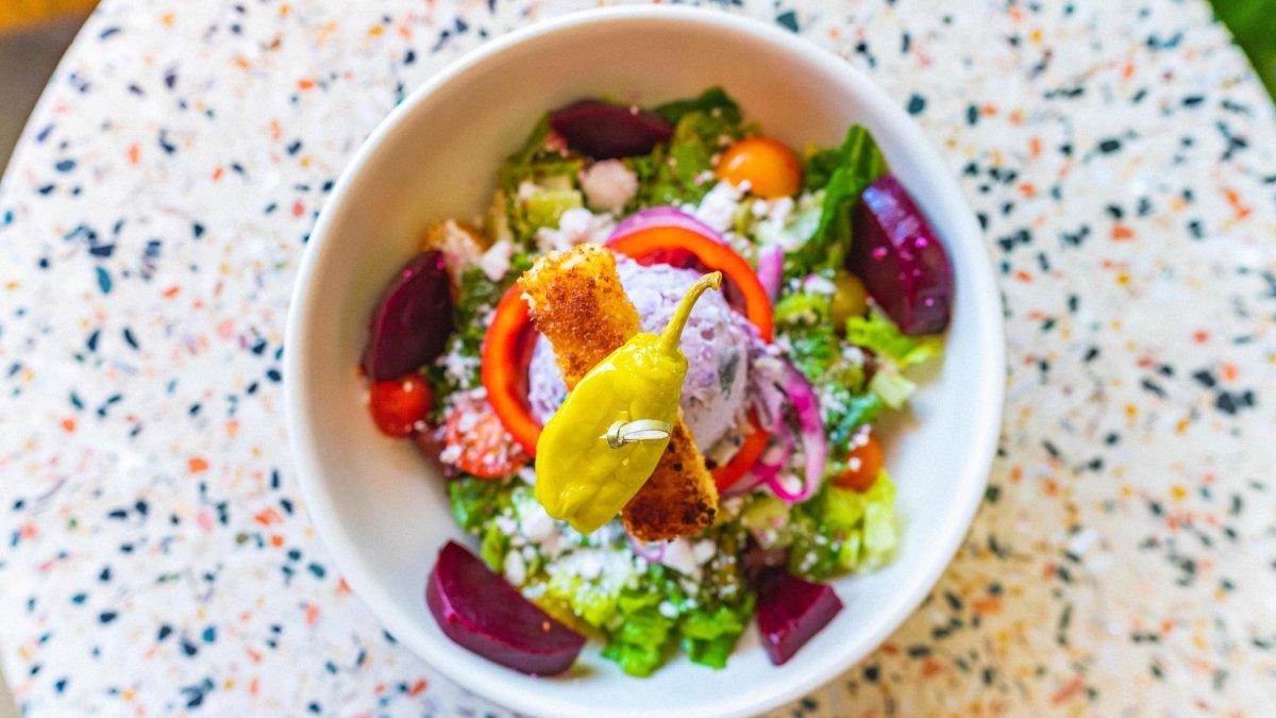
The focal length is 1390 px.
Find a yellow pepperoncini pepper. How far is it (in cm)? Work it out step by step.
Position in the image: (615, 426)
Opposite edges: (556, 518), (715, 272)
Apparent span = √((715 − 556)² + (518 − 272)²) = 293 px
Physical span ≈ 7.4 cm
Distance = focal length × physical span ÷ apparent span = 1390 × 7.4 ÷ 293 = 35.1 cm
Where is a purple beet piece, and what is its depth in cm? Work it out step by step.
Position in the image: (901, 260)
Opposite edges: (870, 184), (930, 332)
Apparent span = √((930 − 870)² + (332 − 184)²) = 160 px
Physical span ≈ 5.0 cm
Distance = focal length × physical span ÷ apparent span = 1390 × 5.0 ÷ 160 = 43.4 cm
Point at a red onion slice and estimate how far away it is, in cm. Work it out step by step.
Position in the image: (662, 221)
Opposite edges: (617, 224), (721, 235)
Apparent span = √((721 − 617)² + (235 − 224)²) = 105 px
Physical span ≈ 3.4 cm
Distance = focal length × physical span ÷ apparent span = 1390 × 3.4 ÷ 105 = 45.0 cm
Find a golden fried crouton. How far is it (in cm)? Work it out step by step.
Position in the image: (587, 341)
Opposite edges: (554, 252), (691, 533)
Apparent span = √((691 − 554)² + (533 − 252)²) = 313 px
Physical span ≈ 8.6 cm
Distance = focal length × physical span ÷ apparent span = 1390 × 8.6 ÷ 313 = 38.2 cm
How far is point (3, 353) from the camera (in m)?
0.469
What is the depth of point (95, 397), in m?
0.469
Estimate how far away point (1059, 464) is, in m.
0.467
